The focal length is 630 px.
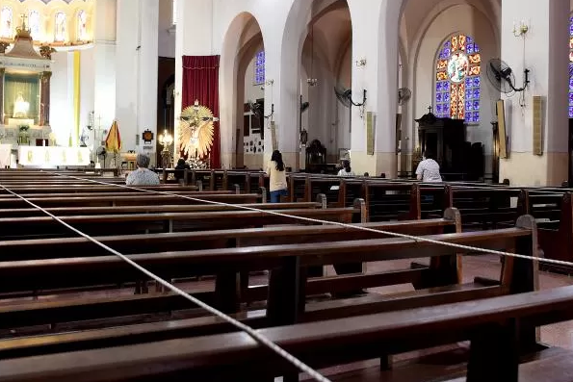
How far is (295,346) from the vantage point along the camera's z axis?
124cm

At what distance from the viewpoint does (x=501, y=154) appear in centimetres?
981

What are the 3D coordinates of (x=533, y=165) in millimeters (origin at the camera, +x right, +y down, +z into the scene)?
(3770, -394, 9320)

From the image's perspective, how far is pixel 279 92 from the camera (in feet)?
53.1

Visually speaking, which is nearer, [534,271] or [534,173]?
[534,271]

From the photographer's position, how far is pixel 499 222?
7.32m

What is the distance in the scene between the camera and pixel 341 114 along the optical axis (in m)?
22.2

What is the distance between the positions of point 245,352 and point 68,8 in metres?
31.1

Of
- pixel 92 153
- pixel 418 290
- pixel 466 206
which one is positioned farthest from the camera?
pixel 92 153

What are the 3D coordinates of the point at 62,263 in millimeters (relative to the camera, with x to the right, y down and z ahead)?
(-698, 224, 2065)

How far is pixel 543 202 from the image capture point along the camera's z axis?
7.81 metres

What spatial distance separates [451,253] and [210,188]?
8.69 meters

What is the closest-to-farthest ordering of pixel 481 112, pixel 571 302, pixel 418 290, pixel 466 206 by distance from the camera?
pixel 571 302 < pixel 418 290 < pixel 466 206 < pixel 481 112

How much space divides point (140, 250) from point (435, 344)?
175cm

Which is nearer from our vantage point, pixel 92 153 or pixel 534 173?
pixel 534 173

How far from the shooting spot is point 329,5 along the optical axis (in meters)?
17.3

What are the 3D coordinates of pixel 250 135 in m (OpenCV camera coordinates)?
(-1.21, -1.94, 21.98)

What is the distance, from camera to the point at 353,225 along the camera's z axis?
10.4 feet

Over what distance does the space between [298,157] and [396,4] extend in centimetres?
528

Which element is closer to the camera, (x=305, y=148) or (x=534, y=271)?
(x=534, y=271)

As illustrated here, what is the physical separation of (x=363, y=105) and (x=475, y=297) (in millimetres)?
10335

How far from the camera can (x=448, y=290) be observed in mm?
2903

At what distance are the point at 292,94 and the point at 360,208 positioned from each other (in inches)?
486
